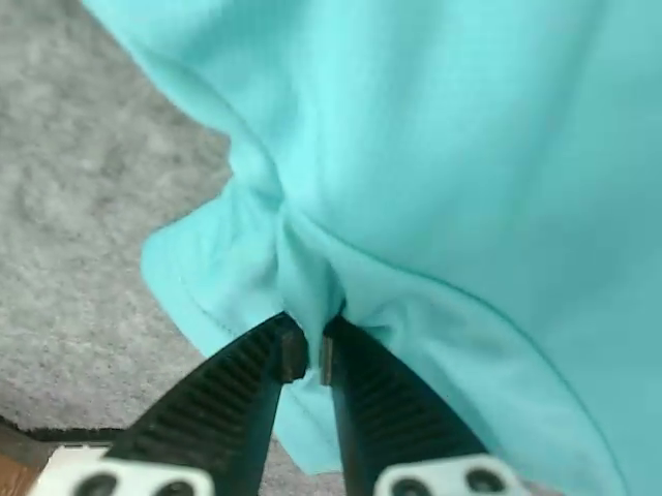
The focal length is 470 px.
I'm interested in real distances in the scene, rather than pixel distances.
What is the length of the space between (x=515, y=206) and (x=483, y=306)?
28 mm

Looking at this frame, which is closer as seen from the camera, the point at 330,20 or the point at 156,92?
the point at 330,20

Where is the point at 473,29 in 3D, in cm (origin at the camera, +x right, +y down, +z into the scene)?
(2.4, -3.5, 7.7)

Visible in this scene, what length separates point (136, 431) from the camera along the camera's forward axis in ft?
0.278

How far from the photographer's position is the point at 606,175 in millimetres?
91

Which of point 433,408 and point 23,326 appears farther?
point 23,326

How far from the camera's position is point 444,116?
0.282 feet

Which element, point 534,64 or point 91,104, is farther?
point 91,104

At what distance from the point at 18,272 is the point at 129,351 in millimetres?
44

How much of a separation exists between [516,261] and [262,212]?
5.9cm

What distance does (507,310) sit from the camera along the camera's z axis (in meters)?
0.115

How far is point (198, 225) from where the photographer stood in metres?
0.119

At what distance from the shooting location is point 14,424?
213 mm

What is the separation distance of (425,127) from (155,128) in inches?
2.41

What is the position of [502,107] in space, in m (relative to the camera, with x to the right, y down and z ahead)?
(0.031, -0.024, 0.084)

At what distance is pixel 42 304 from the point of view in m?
0.155

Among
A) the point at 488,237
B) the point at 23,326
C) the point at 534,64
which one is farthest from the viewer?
the point at 23,326

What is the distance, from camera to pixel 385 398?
0.096 meters

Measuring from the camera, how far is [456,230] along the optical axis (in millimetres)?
101

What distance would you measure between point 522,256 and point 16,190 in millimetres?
129

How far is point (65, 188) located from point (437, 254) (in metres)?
0.096

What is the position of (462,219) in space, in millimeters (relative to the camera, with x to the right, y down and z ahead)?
(29, -5, 99)

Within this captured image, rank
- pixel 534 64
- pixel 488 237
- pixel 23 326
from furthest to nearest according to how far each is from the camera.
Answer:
pixel 23 326
pixel 488 237
pixel 534 64
